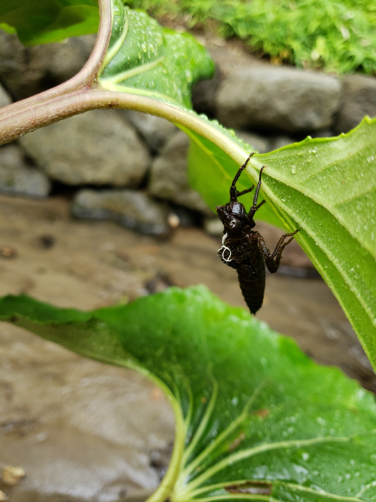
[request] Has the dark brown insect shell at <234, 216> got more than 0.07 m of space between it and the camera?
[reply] Yes.
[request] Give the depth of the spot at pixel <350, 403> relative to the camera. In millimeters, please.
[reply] About 142 mm.
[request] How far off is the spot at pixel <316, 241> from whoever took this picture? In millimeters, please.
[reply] About 92 mm.
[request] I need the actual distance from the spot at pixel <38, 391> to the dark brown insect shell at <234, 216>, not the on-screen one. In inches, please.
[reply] About 3.4 in.
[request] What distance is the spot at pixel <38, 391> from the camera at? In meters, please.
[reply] About 0.161 m.
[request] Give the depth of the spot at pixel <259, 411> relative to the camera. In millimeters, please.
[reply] About 138 mm.
